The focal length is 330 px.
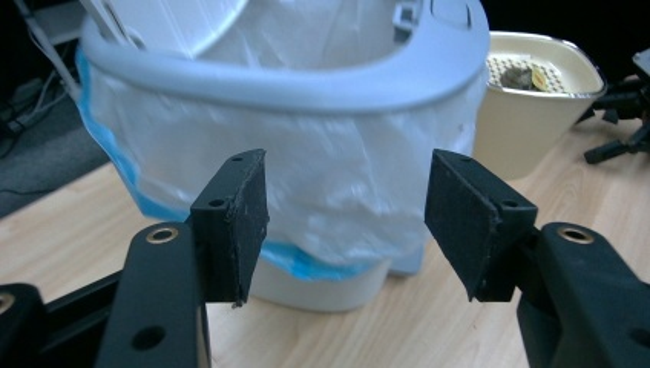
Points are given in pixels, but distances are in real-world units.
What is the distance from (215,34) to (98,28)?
83mm

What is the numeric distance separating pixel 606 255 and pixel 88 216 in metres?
0.470

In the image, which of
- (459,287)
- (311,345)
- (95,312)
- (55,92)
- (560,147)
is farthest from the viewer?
(55,92)

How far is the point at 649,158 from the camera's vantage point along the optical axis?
0.460 meters

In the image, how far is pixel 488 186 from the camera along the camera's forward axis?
0.085m

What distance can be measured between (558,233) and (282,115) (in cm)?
9.9

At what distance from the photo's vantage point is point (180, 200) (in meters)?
0.169

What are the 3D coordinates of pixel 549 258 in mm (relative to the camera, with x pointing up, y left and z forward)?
(-15, -45, 67)

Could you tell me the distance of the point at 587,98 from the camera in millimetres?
335

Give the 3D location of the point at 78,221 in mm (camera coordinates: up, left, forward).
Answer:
(-44, 289, 387)

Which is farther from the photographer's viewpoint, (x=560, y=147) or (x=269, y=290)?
(x=560, y=147)

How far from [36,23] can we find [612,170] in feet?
6.934

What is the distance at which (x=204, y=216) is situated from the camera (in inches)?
2.98

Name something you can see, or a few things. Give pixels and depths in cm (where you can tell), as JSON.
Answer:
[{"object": "bin", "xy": [307, 92], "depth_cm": 12.8}, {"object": "clear liner bag", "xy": [338, 190]}]

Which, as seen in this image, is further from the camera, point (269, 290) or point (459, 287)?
point (459, 287)

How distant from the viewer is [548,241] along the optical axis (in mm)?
69

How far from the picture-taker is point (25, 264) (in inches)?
13.81

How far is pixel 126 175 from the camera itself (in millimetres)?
172
